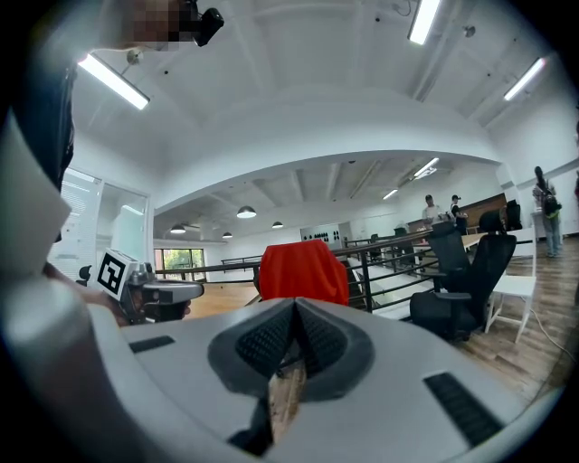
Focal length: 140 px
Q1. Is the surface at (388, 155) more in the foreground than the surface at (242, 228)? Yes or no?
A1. Yes

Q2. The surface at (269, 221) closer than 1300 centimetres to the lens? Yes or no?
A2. Yes

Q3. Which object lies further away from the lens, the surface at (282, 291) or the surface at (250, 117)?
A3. The surface at (250, 117)

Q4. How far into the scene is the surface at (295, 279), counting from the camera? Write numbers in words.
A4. Sixty centimetres

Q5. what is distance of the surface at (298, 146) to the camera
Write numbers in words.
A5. One hundred seventy centimetres

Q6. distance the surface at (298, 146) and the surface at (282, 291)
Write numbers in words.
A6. One hundred eighty-three centimetres

